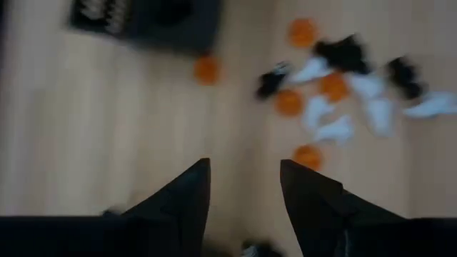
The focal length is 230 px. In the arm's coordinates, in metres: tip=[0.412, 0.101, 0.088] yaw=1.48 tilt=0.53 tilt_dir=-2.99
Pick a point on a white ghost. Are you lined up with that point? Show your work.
White ghost: at (337, 131)
Spot straight below the gripper: (256, 170)
Offset right in the picture ≈ 0.065 m
Offset up in the picture ≈ 0.031 m
Picture right, in the arm's axes = (cos(yaw), sin(yaw)) = (cos(1.48), sin(1.48)) = (0.091, 0.996)
Picture up, in the arm's axes = (-sin(yaw), cos(yaw)) = (-0.996, 0.091)
Move = offset right × picture right + offset up × picture up = 0.065 × (0.091, 0.996) + 0.031 × (-0.996, 0.091) = (-0.025, 0.068) m
New position = tip + move = (0.412, 0.101) + (-0.025, 0.068) = (0.387, 0.169) m
Distance to move = √((-0.025)² + 0.068²) = 0.072 m
Lined up (within 0.02 m)? 0.072 ≥ 0.02, so no
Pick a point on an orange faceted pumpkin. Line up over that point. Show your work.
Orange faceted pumpkin: at (307, 154)
Spot straight below the gripper: (256, 170)
Offset right in the picture ≈ 0.042 m
Offset up in the picture ≈ 0.013 m
Picture right, in the arm's axes = (cos(yaw), sin(yaw)) = (cos(1.48), sin(1.48)) = (0.091, 0.996)
Picture up, in the arm's axes = (-sin(yaw), cos(yaw)) = (-0.996, 0.091)
Move = offset right × picture right + offset up × picture up = 0.042 × (0.091, 0.996) + 0.013 × (-0.996, 0.091) = (-0.009, 0.043) m
New position = tip + move = (0.412, 0.101) + (-0.009, 0.043) = (0.403, 0.144) m
Distance to move = √((-0.009)² + 0.043²) = 0.044 m
Lined up before moving (within 0.02 m)? 0.044 ≥ 0.02, so no
